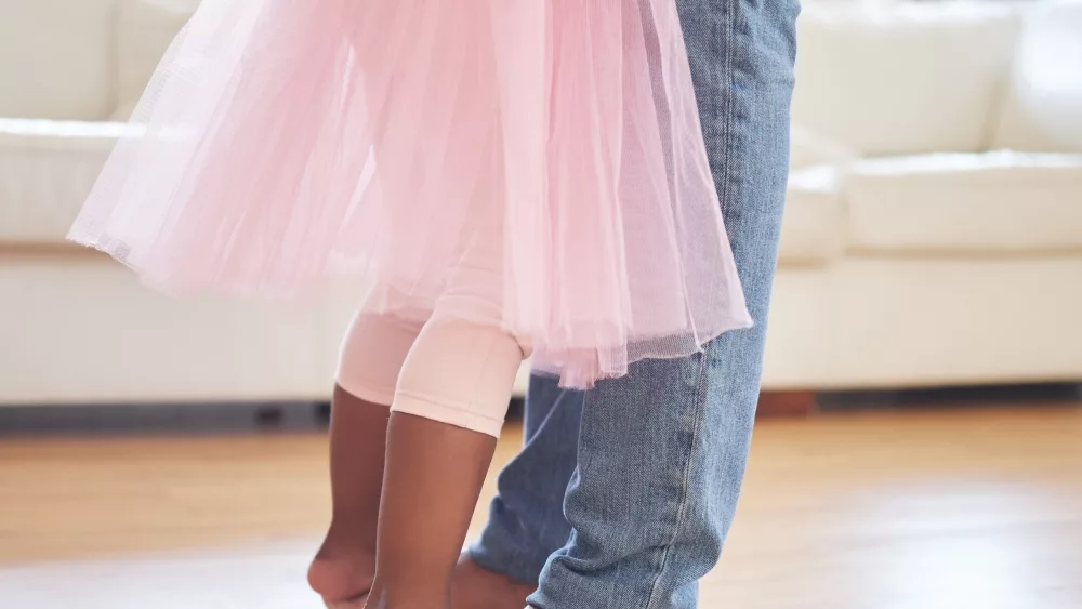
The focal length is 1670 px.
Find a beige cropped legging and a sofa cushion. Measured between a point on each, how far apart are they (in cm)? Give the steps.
Beige cropped legging: at (433, 369), depth ≈ 153.0 cm
Sofa cushion: at (813, 217), depth ≈ 282.2 cm
Gap across the image ≈ 59.4 cm
Depth gap = 282.2 - 153.0 = 129.2 cm
Straight-line distance = sqrt(gap across the image^2 + depth gap^2) = sqrt(59.4^2 + 129.2^2) = 142.2 cm
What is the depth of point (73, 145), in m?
2.53
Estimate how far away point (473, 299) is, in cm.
153.7
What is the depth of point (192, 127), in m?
1.61
